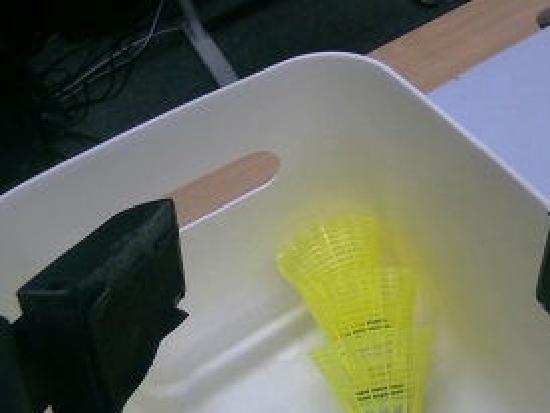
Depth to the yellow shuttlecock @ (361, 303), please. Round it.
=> roughly 23 centimetres
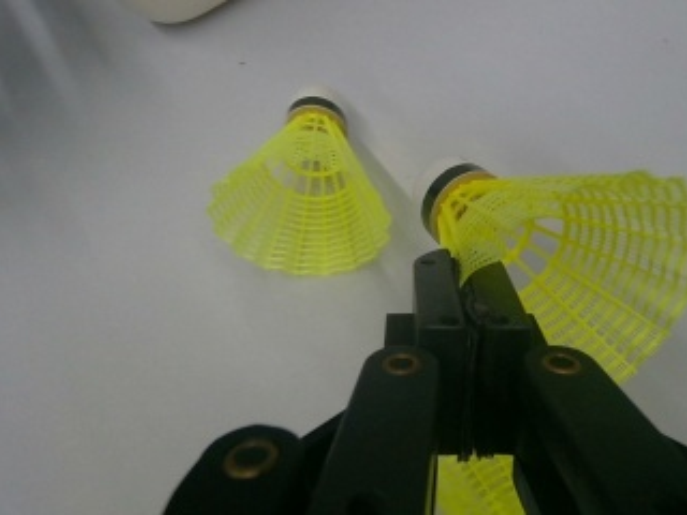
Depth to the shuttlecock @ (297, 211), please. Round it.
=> roughly 21 centimetres
